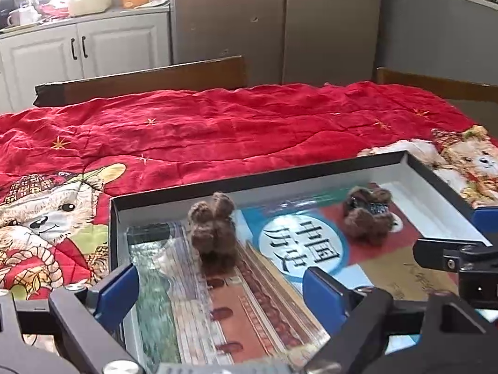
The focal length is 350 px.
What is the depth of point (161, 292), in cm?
24.6
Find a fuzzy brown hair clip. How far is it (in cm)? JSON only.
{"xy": [210, 225], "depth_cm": 23.9}
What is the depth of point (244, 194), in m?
0.32
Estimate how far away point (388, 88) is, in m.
0.61
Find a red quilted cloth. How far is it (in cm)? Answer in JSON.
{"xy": [161, 138], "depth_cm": 44.2}
